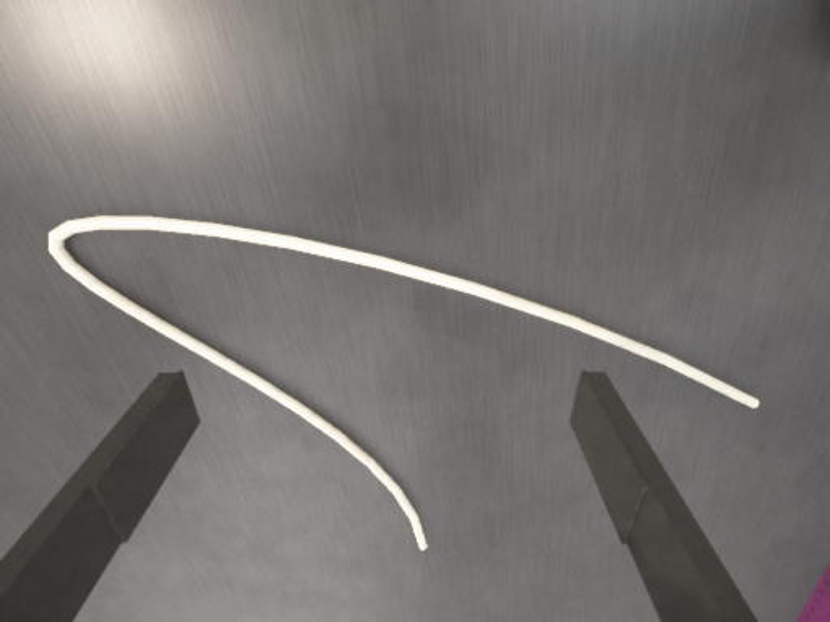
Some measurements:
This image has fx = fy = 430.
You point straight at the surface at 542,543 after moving ten centimetres to the right and twenty-two centimetres down.
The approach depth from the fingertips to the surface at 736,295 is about ten centimetres.
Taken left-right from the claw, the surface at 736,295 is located seventeen centimetres to the right.
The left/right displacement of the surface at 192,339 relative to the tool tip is eleven centimetres to the left.
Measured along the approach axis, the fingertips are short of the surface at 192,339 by nine centimetres.
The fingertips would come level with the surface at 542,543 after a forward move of ten centimetres.
